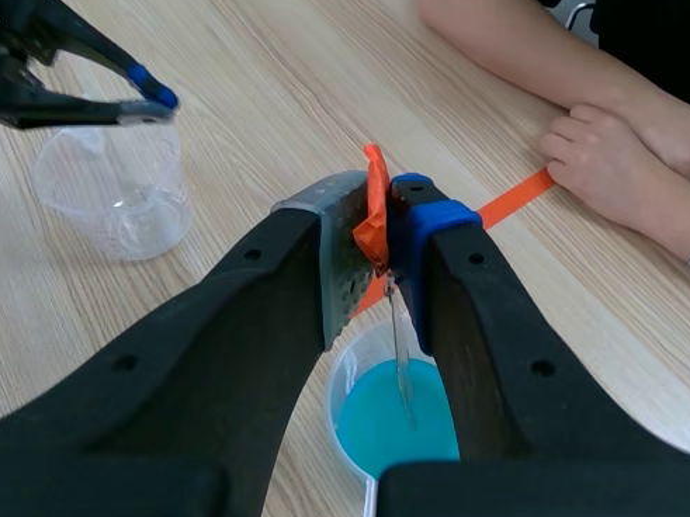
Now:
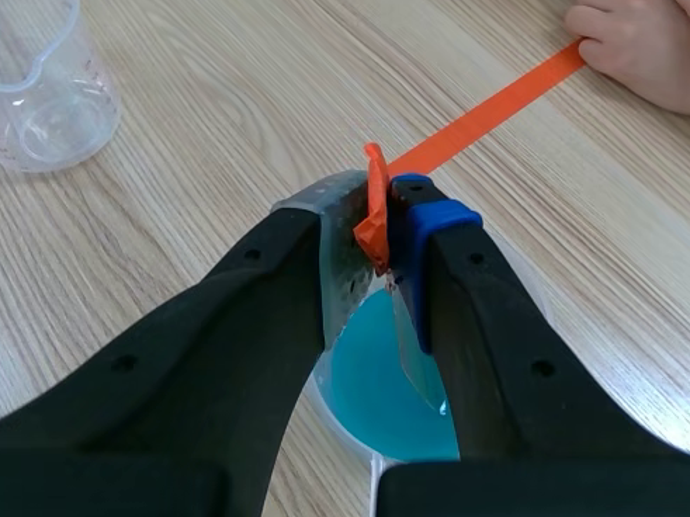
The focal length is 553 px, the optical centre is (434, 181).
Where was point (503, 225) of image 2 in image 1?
hidden
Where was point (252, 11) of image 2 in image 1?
[293, 135]
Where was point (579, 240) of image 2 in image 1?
hidden
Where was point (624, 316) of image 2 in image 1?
hidden
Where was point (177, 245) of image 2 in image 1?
hidden
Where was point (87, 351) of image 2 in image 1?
hidden
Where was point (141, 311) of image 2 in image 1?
hidden
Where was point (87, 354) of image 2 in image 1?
hidden
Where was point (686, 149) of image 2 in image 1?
[623, 261]
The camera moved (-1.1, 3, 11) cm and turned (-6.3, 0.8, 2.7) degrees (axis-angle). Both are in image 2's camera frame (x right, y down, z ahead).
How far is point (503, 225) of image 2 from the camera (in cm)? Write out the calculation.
Match in image 1: hidden, so can't triangulate
Depth ≈ 32.1 cm
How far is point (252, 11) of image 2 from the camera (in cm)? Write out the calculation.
Match in image 1: (293, 135)
Lens distortion: small
Without the rotation = (293, 135) rotated by (6.3, -0.8, -2.7) degrees = (279, 80)
Parallax in y = 80 − 11 = 69 px
Pixels from centre = 80 − 181 = -101 px
Depth = (focal length × move down − pixels from centre × move ahead) ÷ parallax = (553 × 3 − (-101) × 11) ÷ 69 = (1659 − (-1111)) ÷ 69 = 2770 ÷ 69 = 40.1 cm
